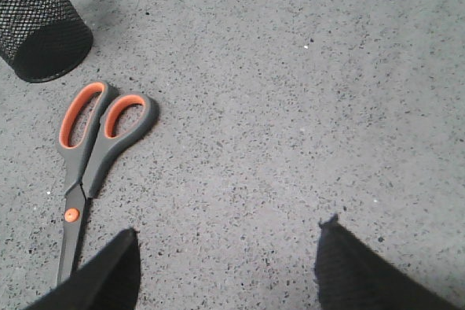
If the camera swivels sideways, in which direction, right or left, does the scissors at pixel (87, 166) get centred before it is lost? Left
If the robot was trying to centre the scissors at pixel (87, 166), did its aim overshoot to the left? No
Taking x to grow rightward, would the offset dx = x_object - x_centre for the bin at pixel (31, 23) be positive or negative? Negative
